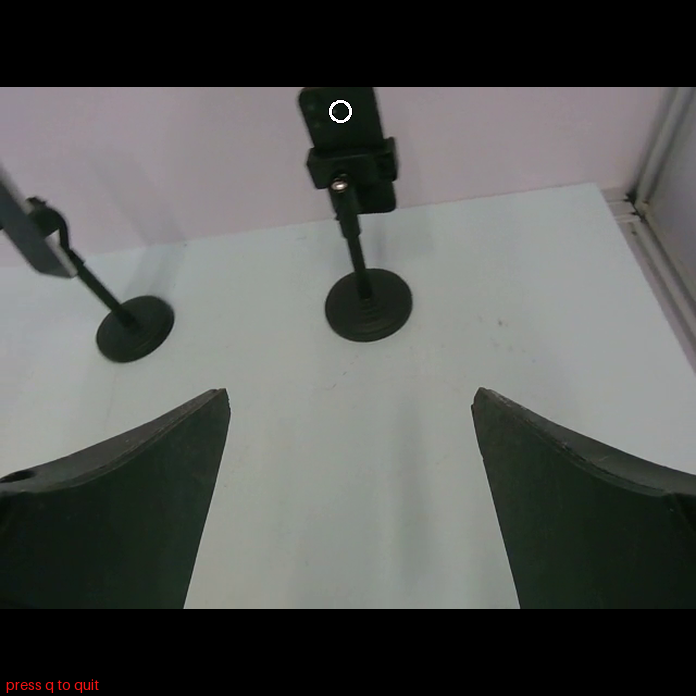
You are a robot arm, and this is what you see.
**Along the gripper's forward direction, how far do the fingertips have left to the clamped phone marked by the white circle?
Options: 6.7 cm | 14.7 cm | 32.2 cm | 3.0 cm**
32.2 cm

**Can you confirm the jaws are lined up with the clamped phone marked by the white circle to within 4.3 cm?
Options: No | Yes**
Yes

